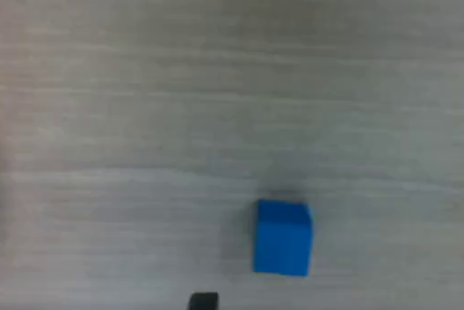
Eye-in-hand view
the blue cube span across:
2.6 centimeters
